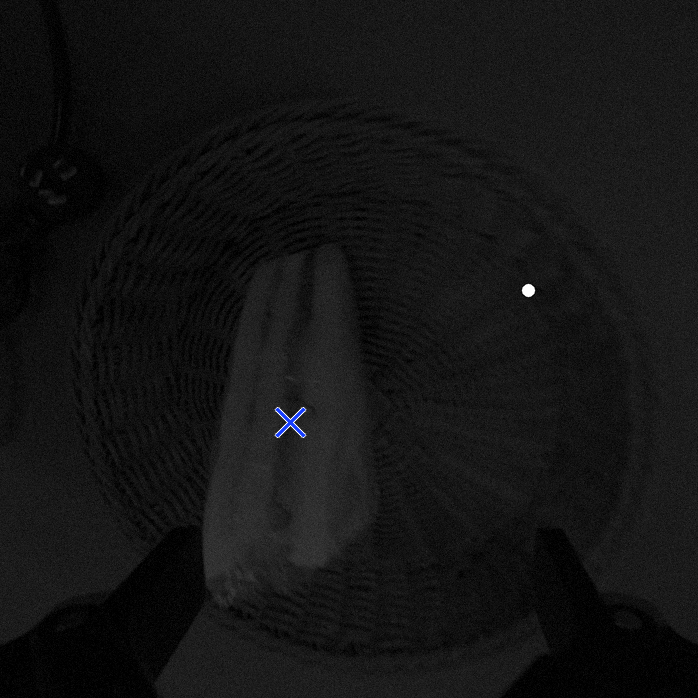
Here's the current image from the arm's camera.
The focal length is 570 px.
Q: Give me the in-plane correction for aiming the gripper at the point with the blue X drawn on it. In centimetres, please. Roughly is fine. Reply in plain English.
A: Depth aside, aligning with the point with the blue X drawn on it needs a move of 4 cm to the left and 1 cm up.
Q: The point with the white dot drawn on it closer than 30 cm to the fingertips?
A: Yes.
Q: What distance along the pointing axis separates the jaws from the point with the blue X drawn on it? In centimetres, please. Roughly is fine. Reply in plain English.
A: The remaining forward travel before the fingers are even with the point with the blue X drawn on it is 7 cm.
